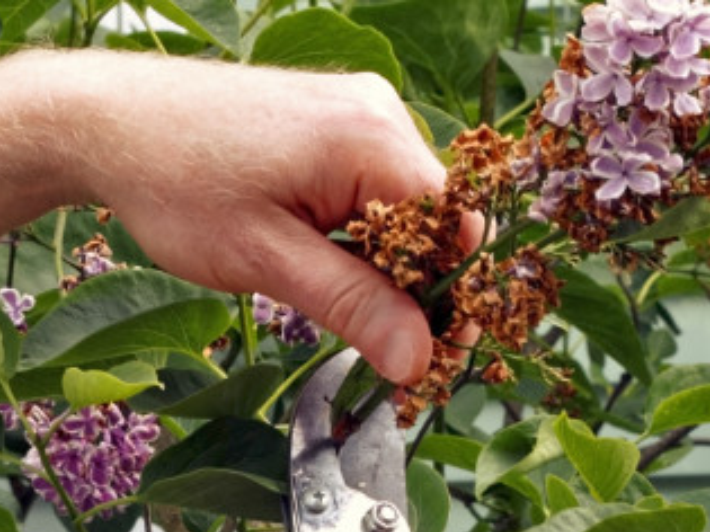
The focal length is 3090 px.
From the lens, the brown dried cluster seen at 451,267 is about 45.5 inches away.
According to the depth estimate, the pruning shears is 48.4 inches from the camera.
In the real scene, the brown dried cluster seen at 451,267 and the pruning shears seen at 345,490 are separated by 4.8 inches, point to point.
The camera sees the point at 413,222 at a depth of 44.8 inches.
